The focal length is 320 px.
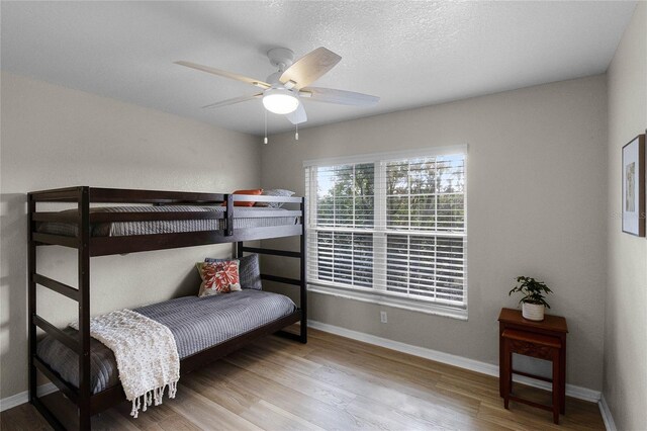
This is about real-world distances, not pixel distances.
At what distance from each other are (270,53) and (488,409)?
9.49 feet

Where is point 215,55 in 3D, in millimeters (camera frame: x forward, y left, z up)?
(2057, 691, 1028)

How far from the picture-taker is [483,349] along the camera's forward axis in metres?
2.85

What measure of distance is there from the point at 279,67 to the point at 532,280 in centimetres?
244

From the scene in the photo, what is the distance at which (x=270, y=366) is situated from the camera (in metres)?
2.99

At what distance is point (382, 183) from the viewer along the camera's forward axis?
343 centimetres

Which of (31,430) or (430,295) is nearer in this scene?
(31,430)

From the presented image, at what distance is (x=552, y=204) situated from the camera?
2541 mm

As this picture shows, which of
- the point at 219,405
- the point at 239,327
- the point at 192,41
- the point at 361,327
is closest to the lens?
the point at 192,41

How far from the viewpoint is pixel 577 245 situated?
246 centimetres

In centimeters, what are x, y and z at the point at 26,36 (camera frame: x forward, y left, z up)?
(184, 171, 103)

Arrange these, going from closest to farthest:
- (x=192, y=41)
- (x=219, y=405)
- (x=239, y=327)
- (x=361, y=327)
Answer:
(x=192, y=41), (x=219, y=405), (x=239, y=327), (x=361, y=327)

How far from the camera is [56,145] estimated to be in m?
2.58

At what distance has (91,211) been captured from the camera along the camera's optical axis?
6.91 feet

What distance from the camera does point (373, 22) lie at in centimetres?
171

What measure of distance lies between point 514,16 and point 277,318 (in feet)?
9.98

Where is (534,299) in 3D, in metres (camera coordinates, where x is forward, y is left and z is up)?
(2.46, -1.62, -0.65)

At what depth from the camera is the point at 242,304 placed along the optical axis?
3123 millimetres

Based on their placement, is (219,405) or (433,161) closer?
(219,405)

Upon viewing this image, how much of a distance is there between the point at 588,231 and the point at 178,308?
3458 millimetres

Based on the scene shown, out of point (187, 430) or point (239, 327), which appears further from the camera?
point (239, 327)

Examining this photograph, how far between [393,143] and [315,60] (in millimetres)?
1959

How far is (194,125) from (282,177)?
1.20 m
